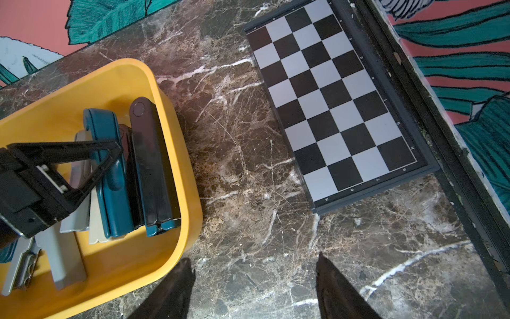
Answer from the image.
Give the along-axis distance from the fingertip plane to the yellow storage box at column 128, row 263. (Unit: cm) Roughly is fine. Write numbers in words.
Ten centimetres.
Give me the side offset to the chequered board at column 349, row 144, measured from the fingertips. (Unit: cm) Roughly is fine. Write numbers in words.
Right by eleven centimetres.
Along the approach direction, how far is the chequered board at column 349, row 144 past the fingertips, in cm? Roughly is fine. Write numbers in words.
Twelve centimetres.
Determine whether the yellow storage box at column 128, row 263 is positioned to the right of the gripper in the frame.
No.
